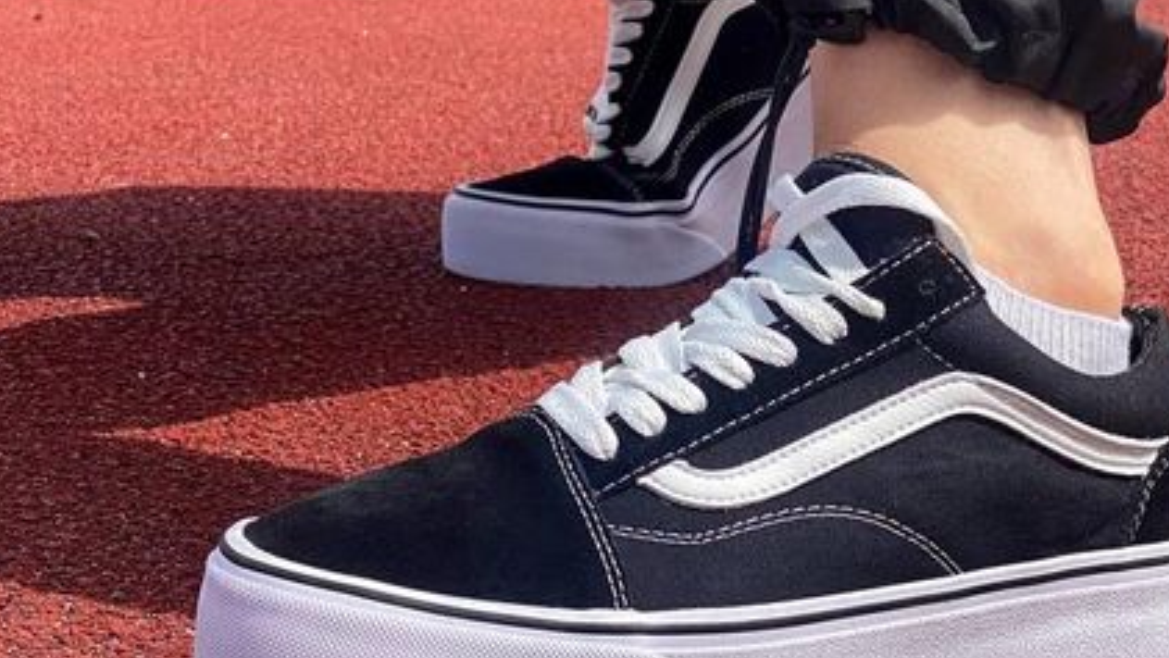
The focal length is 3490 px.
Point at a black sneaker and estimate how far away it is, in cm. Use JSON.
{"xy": [753, 531], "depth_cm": 88.3}
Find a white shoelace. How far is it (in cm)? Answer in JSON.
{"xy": [742, 317], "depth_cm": 90.8}
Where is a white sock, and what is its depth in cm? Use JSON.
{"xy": [1062, 329], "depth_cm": 92.3}
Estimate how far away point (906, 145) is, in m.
0.911
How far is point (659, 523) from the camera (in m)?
0.878
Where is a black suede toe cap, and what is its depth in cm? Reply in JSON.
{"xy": [453, 526], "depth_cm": 87.4}
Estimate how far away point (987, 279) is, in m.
0.912
